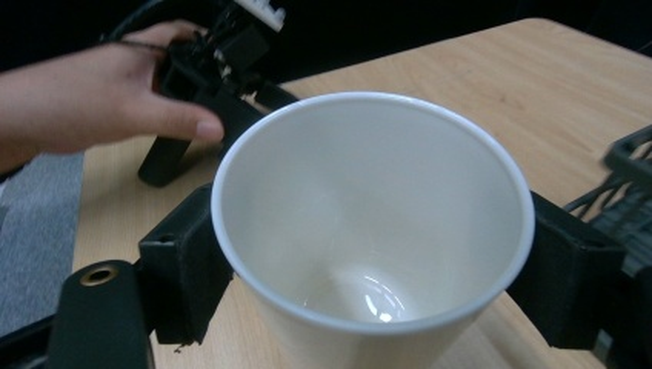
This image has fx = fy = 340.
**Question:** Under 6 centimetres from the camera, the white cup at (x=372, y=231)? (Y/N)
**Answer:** N

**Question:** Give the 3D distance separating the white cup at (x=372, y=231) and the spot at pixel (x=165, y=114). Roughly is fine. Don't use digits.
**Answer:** fifteen centimetres

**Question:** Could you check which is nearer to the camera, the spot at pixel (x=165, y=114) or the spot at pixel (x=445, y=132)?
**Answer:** the spot at pixel (x=445, y=132)

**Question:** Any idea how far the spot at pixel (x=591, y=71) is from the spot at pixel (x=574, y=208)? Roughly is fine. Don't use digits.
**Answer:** thirty centimetres

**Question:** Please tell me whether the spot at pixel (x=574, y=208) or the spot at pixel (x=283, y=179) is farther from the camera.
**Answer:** the spot at pixel (x=574, y=208)

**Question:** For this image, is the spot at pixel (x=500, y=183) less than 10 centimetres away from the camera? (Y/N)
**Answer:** Y

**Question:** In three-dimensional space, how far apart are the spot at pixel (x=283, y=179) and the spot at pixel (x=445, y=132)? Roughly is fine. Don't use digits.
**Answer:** five centimetres

